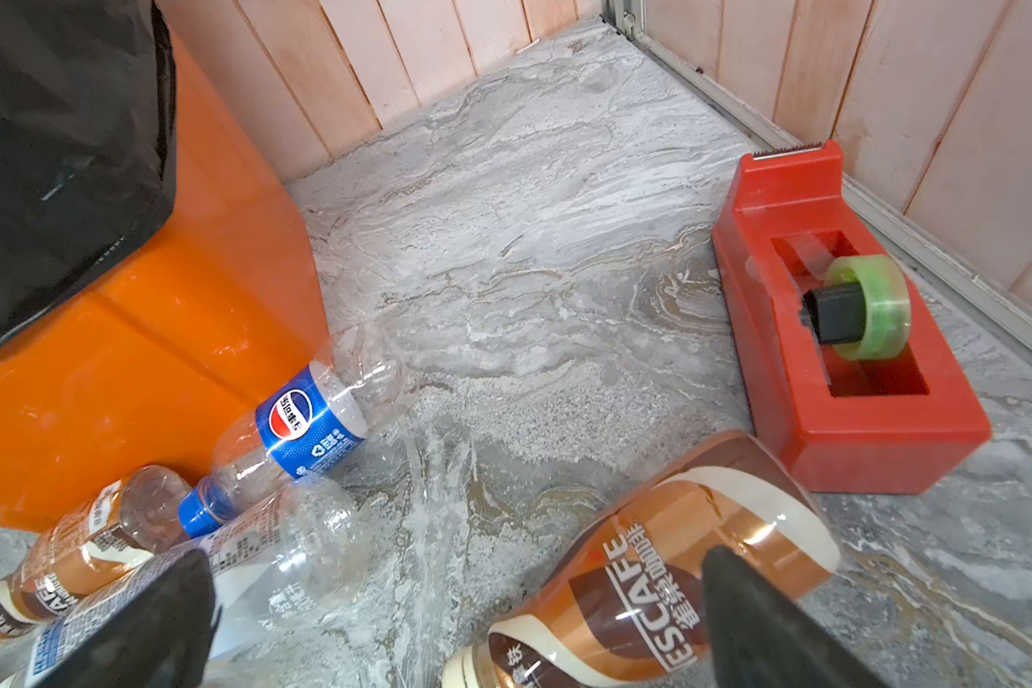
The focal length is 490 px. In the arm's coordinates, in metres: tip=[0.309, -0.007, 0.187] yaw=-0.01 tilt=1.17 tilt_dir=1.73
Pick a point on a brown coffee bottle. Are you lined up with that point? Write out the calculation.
Brown coffee bottle: pixel (663, 587)
Going straight down, the gripper lands at: (569, 639)
Gap right in the image: about 0.038 m
Gap up in the image: about 0.013 m
Image right, in the arm's axes = (cos(yaw), sin(yaw)) = (cos(-0.01), sin(-0.01)) = (1.000, -0.010)
Image up, in the arm's axes = (-sin(yaw), cos(yaw)) = (0.010, 1.000)
Move = gap right * image right + gap up * image up = 0.038 * (1.000, -0.010) + 0.013 * (0.010, 1.000) = (0.038, 0.013) m
New position = tip + move = (0.309, -0.007) + (0.038, 0.013) = (0.347, 0.006) m
Length of the move = sqrt(0.038^2 + 0.013^2) = 0.040 m
Lined up (within 0.02 m)? 0.040 >= 0.02, so no
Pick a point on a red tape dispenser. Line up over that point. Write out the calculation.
Red tape dispenser: pixel (843, 334)
Going straight down, the gripper lands at: (569, 639)
Gap right in the image: about 0.128 m
Gap up in the image: about 0.092 m
Image right, in the arm's axes = (cos(yaw), sin(yaw)) = (cos(-0.01), sin(-0.01)) = (1.000, -0.010)
Image up, in the arm's axes = (-sin(yaw), cos(yaw)) = (0.010, 1.000)
Move = gap right * image right + gap up * image up = 0.128 * (1.000, -0.010) + 0.092 * (0.010, 1.000) = (0.129, 0.091) m
New position = tip + move = (0.309, -0.007) + (0.129, 0.091) = (0.438, 0.084) m
Length of the move = sqrt(0.129^2 + 0.091^2) = 0.158 m
Lined up before moving (within 0.02 m)? 0.158 >= 0.02, so no
